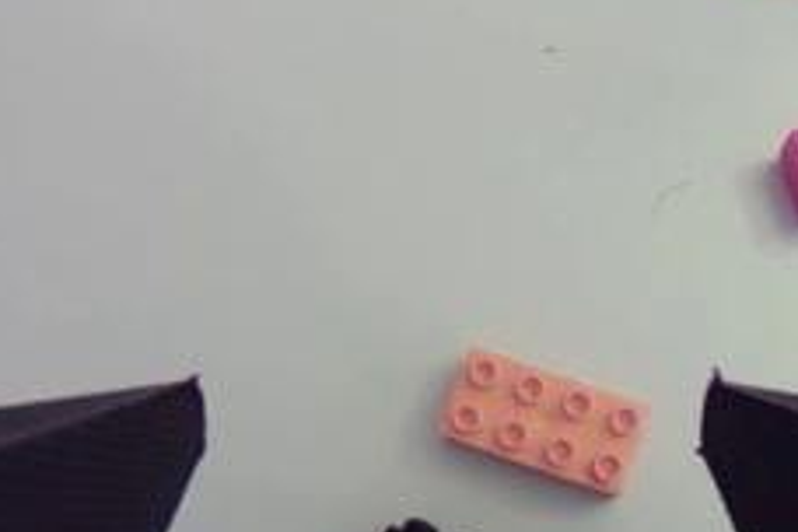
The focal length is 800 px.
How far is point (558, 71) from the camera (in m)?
0.32
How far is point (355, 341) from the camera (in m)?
0.28
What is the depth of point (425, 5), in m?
0.34
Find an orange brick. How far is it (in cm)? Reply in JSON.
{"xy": [526, 414], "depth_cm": 24.8}
